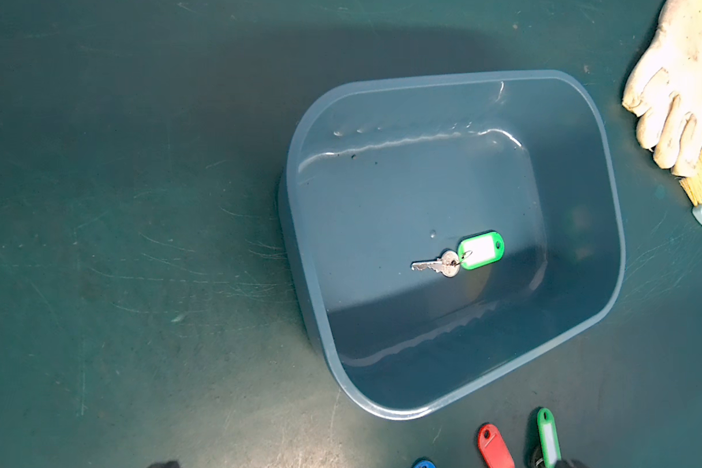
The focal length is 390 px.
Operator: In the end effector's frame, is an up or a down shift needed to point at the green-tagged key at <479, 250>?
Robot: Down
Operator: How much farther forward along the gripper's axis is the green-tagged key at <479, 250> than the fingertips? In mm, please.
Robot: About 202 millimetres
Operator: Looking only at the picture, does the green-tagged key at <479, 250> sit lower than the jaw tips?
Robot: No
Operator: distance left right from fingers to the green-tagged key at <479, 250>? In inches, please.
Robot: Right: 3.4 inches
